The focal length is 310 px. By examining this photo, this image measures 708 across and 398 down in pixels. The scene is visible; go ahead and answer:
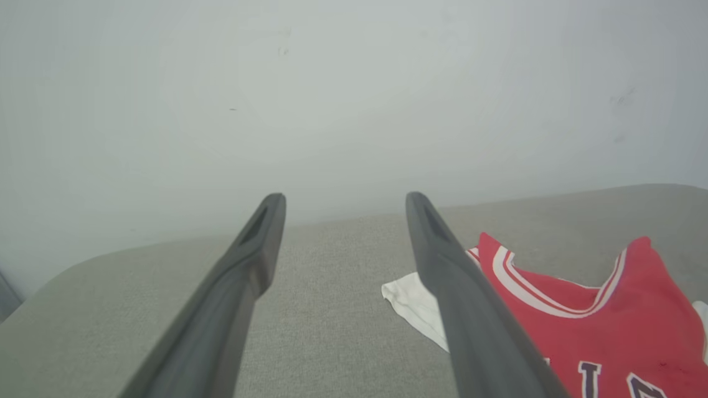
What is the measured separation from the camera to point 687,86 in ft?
2.09

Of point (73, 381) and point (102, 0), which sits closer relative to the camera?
point (73, 381)

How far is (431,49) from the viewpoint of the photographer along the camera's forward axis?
0.54 metres

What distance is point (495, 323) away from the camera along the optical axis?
0.06 meters

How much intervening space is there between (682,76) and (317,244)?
0.88m

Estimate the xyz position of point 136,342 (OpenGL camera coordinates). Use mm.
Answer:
(-212, -140, -296)

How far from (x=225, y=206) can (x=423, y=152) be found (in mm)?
426

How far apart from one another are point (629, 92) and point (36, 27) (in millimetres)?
1134

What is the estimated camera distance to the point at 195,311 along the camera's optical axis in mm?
65

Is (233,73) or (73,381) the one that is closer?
(73,381)

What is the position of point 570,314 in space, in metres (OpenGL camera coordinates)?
(0.188, -0.101, -0.264)

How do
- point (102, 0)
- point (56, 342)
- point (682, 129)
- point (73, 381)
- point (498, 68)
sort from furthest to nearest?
point (682, 129), point (498, 68), point (102, 0), point (56, 342), point (73, 381)

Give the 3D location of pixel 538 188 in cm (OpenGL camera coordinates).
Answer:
(43.5, 2.4, -71.2)

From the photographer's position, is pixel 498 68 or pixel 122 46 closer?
pixel 122 46

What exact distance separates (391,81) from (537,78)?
303mm

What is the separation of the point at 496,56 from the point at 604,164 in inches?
16.00

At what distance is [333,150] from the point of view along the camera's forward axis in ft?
1.99

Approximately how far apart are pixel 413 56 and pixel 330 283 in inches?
16.90

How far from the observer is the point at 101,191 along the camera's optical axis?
58.5 centimetres

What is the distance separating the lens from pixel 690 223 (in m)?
0.41

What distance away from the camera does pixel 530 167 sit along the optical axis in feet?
2.24

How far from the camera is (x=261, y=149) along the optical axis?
0.59m

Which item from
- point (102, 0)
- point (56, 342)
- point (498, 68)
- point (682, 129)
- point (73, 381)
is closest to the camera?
point (73, 381)
